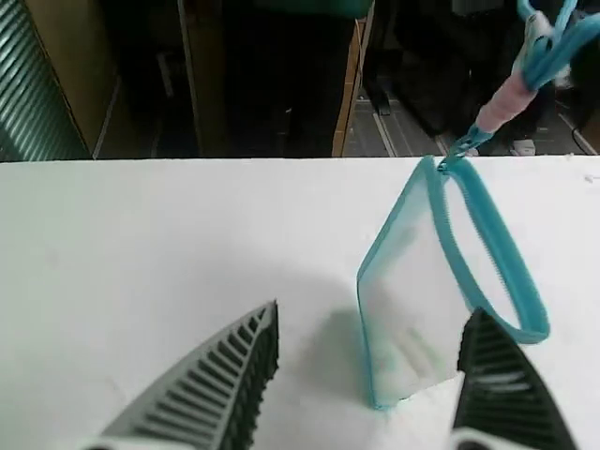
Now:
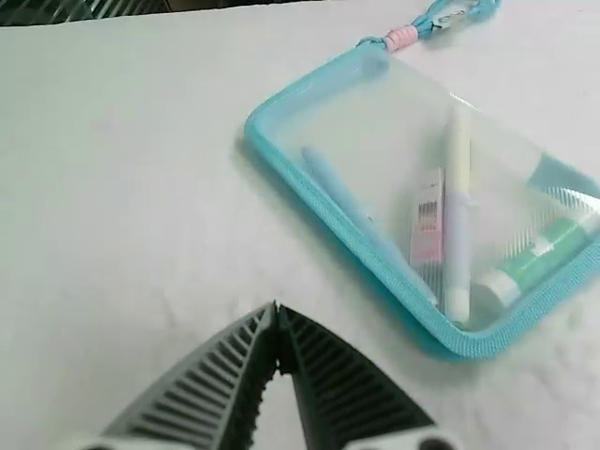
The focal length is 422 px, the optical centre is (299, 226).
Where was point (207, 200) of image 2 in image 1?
[133, 311]
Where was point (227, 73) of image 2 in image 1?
[141, 214]
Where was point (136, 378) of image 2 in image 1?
[95, 434]
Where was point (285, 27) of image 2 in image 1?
[182, 178]
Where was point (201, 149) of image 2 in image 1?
[125, 273]
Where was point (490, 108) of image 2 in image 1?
[310, 244]
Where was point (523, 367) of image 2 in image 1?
[318, 398]
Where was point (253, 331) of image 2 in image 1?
on the gripper
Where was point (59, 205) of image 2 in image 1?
[20, 320]
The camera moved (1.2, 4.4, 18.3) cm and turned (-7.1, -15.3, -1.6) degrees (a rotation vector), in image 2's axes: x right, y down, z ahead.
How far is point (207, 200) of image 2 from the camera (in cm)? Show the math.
Match in image 1: (133, 311)
Lens distortion: small
Corrected for the turn = (133, 311) rotated by (7.1, 15.3, 1.6) degrees = (254, 251)
Parallax in y = 251 − 200 = 51 px
Pixels from centre = 251 − 226 = 25 px
Depth = (focal length × move down − pixels from centre × move ahead) / parallax = (422 × 4.4 − 25 × 18.3) / 51 = (1856.8 − 457.5) / 51 = 1399.3 / 51 = 27.4 cm
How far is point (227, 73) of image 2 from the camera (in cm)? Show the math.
Match in image 1: (141, 214)
Lens distortion: small
Corrected for the turn = (141, 214) rotated by (7.1, 15.3, 1.6) degrees = (261, 161)
Parallax in y = 161 − 73 = 88 px
Pixels from centre = 161 − 226 = -65 px
Depth = (focal length × move down − pixels from centre × move ahead) / parallax = (422 × 4.4 − (-65) × 18.3) / 88 = (1856.8 − (-1189.5)) / 88 = 3046.3 / 88 = 34.6 cm
